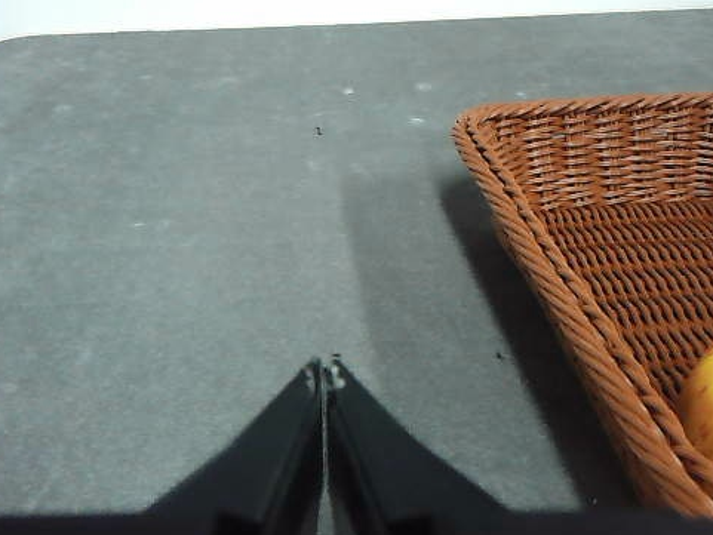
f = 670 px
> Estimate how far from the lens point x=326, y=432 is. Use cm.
From the viewpoint of this photo, point x=326, y=432 is 11.4 cm away.
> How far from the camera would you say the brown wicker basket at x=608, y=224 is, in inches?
The brown wicker basket at x=608, y=224 lies at roughly 14.7 in from the camera.
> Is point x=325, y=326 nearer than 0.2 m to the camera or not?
no
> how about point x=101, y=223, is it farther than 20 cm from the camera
yes
